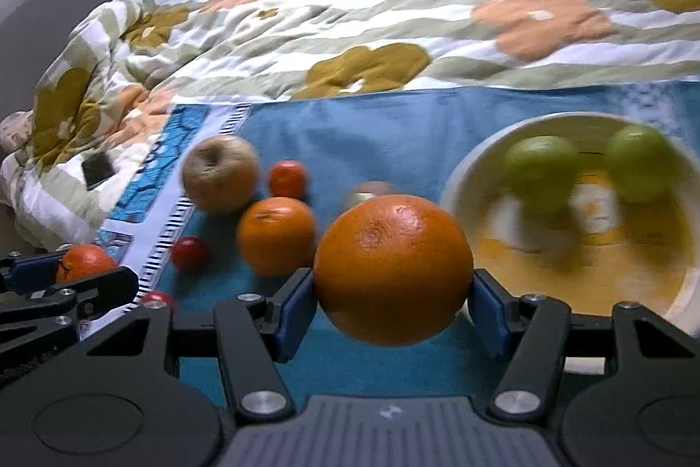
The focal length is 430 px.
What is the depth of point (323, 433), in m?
0.050
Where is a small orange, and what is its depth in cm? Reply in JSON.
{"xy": [275, 233], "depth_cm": 29.3}
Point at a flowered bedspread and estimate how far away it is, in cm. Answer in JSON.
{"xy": [526, 8], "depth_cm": 82.8}
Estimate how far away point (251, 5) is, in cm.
113.3
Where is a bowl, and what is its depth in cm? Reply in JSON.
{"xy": [584, 257], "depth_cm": 26.4}
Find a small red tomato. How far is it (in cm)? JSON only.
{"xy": [288, 178], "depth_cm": 35.2}
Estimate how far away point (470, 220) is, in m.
0.296
